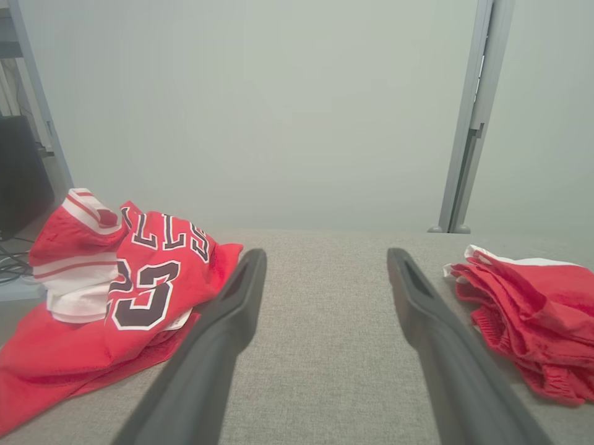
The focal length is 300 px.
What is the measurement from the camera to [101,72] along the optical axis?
71.0 centimetres

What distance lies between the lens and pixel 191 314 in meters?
0.289

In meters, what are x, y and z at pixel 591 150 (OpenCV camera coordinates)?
(0.707, -0.173, 0.654)

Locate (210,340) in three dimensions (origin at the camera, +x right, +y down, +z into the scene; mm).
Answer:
(-19, 26, 72)

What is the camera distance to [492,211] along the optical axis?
2.507 ft

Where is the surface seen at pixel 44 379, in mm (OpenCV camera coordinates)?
(-186, 116, 245)

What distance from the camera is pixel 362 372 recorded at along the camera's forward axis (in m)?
0.239

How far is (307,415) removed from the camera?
21.6 cm

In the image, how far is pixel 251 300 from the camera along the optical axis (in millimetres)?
87

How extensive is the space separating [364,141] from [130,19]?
0.557m

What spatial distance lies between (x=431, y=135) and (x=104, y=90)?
2.461 ft

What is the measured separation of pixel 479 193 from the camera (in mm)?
749

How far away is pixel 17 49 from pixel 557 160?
4.263 feet

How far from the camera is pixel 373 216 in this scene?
0.801m

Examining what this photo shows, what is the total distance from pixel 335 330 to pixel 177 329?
13.3 cm

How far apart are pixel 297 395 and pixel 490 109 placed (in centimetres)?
72.3

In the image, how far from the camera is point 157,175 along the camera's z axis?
80.8 cm

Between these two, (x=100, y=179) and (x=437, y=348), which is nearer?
(x=437, y=348)

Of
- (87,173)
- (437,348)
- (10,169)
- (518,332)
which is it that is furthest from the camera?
(10,169)

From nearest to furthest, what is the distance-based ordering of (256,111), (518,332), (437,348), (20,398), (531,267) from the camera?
(437,348), (518,332), (20,398), (531,267), (256,111)

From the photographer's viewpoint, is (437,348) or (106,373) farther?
(106,373)

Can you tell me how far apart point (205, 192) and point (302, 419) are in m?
0.680

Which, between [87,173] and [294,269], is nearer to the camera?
[294,269]
